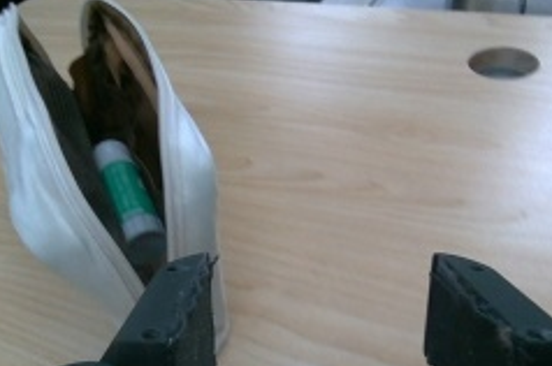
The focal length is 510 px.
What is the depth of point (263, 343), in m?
0.24
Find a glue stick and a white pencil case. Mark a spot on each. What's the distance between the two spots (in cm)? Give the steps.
Glue stick: pixel (119, 181), depth: about 28.0 cm
White pencil case: pixel (47, 170), depth: about 16.9 cm
Gap across the image: about 1.7 cm
Depth gap = 28.0 - 16.9 = 11.1 cm
Distance = sqrt(gap across the image^2 + depth gap^2) = sqrt(1.7^2 + 11.1^2) = 11.2 cm
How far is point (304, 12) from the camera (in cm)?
47.7
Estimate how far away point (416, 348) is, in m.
0.22
